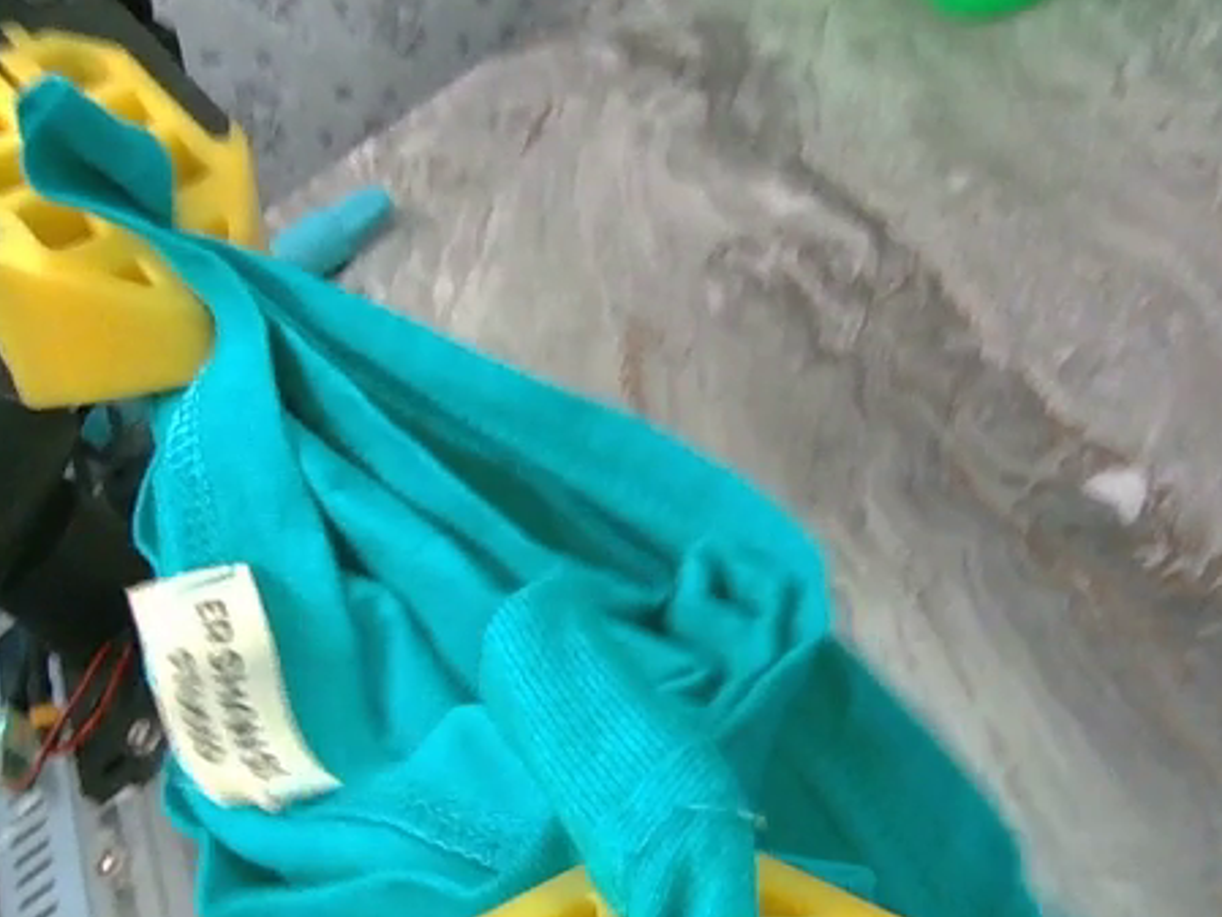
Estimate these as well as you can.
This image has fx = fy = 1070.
> To get to the teal cloth located at (x=562, y=654) in this view, which way must the white label slide, left or right?
right
> To reach the teal cloth located at (x=562, y=654), which is stationary, would the white label move closer to the camera or farther from the camera?
closer
